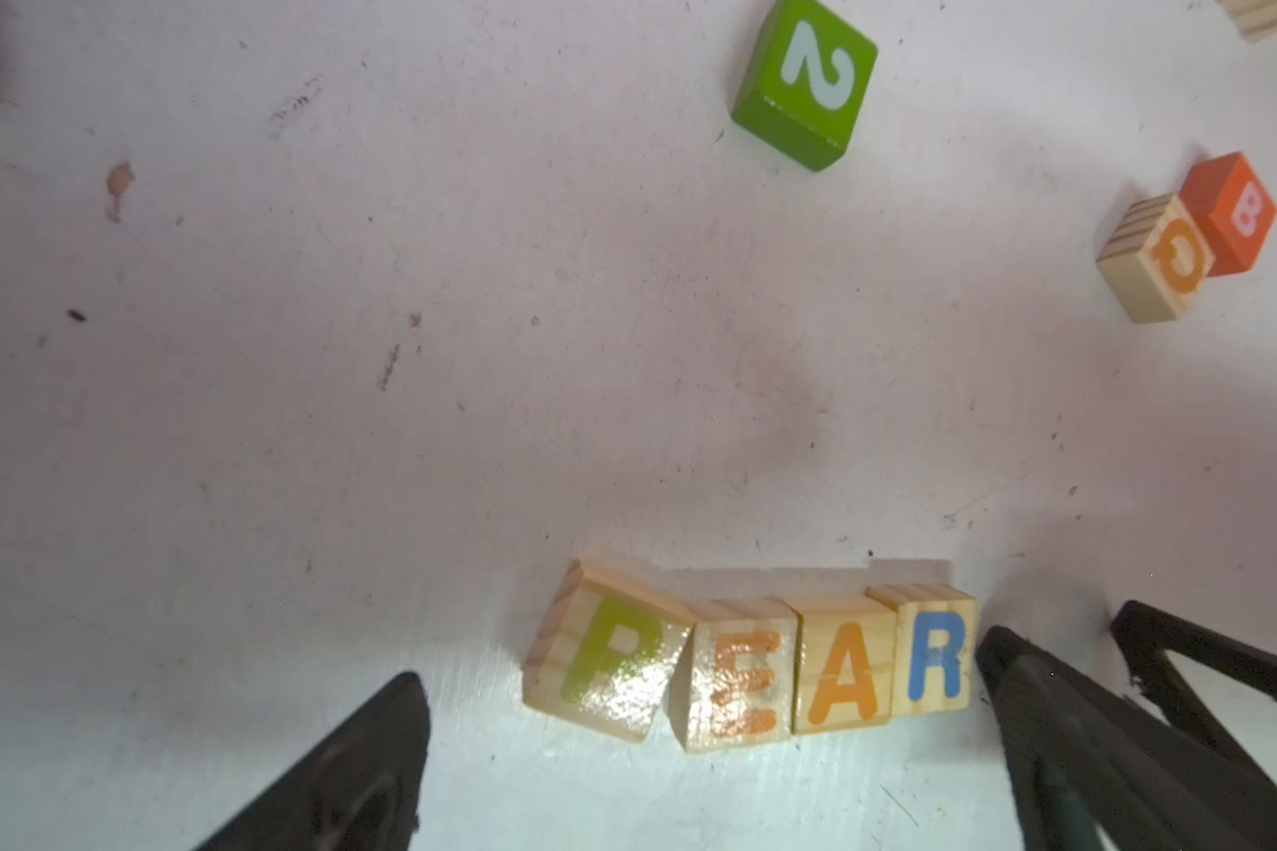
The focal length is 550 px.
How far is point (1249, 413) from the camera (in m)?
0.226
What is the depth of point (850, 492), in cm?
16.2
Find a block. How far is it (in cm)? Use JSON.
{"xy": [616, 632], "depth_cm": 12.6}
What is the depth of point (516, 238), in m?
0.130
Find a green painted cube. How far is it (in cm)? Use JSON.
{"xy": [801, 98], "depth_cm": 13.8}
